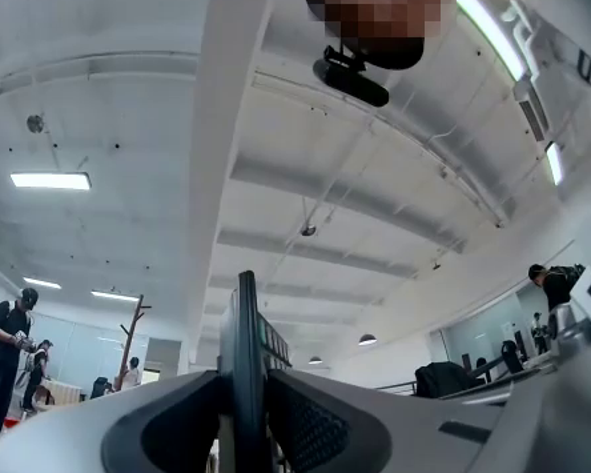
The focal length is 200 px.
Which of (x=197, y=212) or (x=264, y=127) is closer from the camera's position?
(x=197, y=212)

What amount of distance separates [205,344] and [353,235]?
631.9 cm

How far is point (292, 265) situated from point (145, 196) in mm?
3376

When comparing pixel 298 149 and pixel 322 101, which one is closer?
pixel 322 101

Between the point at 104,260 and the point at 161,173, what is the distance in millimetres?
3139

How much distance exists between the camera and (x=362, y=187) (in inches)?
130.62

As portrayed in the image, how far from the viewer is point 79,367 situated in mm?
2633

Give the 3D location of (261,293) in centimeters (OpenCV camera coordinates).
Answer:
(-86.9, 151.4, 515.8)

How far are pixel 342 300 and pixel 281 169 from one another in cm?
455.9

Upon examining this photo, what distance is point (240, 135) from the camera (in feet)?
7.851

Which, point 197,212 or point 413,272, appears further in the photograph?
point 413,272

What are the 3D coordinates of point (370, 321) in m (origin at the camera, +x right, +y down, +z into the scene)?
(2.754, 2.866, 6.754)

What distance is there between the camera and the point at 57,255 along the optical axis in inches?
113.71

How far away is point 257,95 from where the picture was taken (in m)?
2.056

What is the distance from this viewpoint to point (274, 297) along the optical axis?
18.009 feet

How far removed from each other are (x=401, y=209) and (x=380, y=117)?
2013mm

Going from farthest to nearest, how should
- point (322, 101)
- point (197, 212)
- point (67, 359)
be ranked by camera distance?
point (67, 359)
point (322, 101)
point (197, 212)

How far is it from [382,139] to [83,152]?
159.00 inches

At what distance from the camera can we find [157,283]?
4.504m

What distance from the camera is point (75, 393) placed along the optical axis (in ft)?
6.300

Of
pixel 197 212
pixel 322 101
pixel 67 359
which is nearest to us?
pixel 197 212

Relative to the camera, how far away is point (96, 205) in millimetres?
2502

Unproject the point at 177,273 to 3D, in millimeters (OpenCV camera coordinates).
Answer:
(-2872, 857, 4325)
